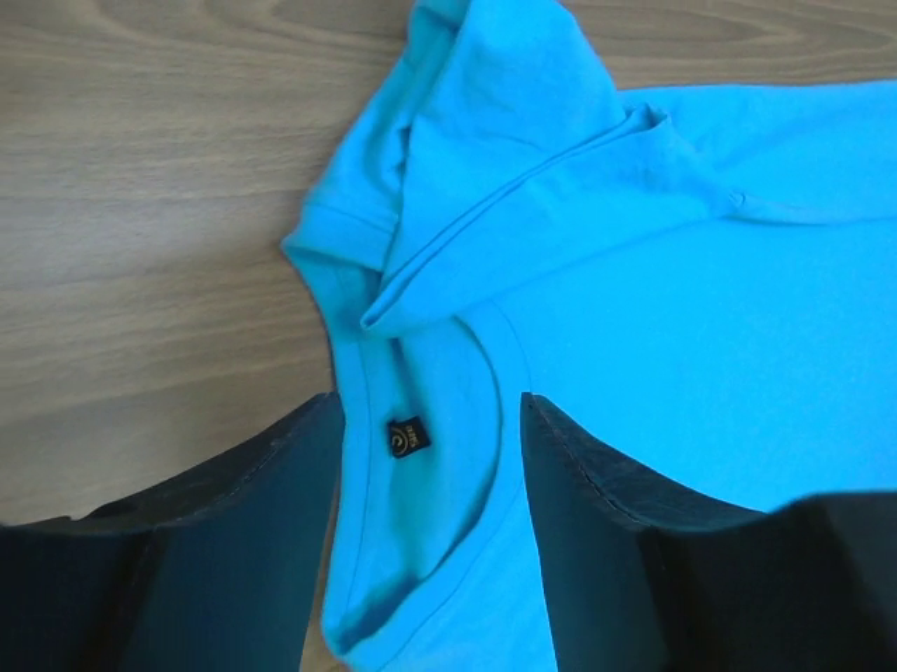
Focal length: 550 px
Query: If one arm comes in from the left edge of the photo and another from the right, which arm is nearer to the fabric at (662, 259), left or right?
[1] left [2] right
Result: 2
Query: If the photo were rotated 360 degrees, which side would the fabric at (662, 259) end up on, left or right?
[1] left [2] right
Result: 2
